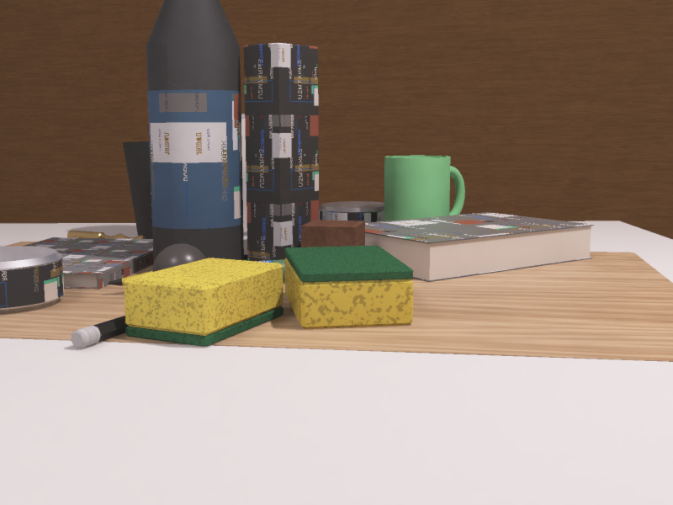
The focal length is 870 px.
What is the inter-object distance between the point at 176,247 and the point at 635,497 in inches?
15.31

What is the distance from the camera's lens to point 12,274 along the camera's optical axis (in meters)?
0.57

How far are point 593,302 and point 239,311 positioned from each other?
0.25 meters

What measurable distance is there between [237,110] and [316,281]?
0.24m

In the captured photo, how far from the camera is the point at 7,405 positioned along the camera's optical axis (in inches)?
15.41

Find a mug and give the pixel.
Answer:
[421,187]

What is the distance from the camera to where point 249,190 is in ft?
2.37

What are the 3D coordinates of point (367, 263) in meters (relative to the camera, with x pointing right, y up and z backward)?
(0.020, -0.007, -0.555)

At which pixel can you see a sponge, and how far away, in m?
[347, 287], 0.528 m

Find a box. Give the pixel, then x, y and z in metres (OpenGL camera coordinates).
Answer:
[280,146], at (-0.045, 0.085, -0.696)

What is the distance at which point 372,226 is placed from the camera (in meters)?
0.78

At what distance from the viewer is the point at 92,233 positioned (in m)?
0.91

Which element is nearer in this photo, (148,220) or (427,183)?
(427,183)

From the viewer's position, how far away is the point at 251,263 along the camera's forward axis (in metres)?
0.56

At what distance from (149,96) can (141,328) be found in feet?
0.86

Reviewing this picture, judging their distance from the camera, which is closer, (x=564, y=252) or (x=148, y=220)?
(x=564, y=252)

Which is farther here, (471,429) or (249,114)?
(249,114)

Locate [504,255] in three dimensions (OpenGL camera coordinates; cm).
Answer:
(14.1, -0.2, -73.0)

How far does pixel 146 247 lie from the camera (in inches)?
31.29

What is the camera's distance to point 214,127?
2.268ft
